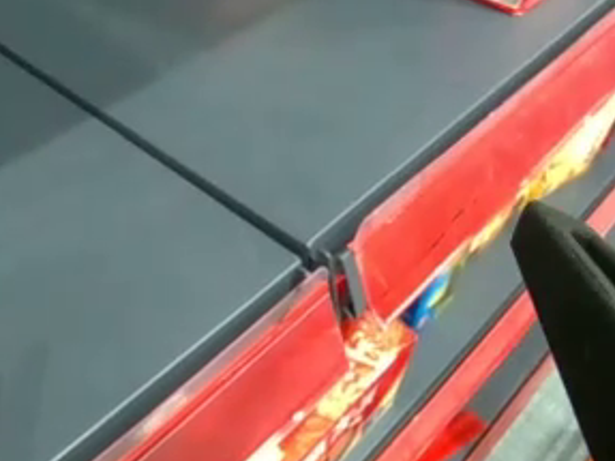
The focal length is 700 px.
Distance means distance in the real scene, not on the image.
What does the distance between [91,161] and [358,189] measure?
0.372ft

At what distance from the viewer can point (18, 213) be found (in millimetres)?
265

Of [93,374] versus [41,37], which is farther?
[41,37]

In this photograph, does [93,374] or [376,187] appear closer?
[93,374]

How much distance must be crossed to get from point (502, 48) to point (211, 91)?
0.158 m

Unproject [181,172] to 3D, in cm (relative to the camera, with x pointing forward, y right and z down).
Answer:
(29.1, -5.3, -2.4)

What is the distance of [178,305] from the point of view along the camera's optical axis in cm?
24.1

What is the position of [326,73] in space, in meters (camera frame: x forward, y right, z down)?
(0.349, 0.008, -0.075)

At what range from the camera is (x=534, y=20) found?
1.348 feet

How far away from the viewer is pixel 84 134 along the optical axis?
0.987ft

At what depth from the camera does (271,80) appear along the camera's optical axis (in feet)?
1.117

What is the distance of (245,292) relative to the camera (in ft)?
0.817

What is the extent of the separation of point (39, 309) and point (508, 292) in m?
0.630

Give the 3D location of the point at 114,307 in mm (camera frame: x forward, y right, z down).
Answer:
(238, -67, 27)

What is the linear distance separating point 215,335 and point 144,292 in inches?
1.21

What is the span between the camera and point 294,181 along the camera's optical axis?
0.295 meters

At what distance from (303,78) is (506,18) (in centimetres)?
13.2

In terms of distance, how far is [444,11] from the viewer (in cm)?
40.5

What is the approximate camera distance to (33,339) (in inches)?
8.85

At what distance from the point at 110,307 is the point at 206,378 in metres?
0.042
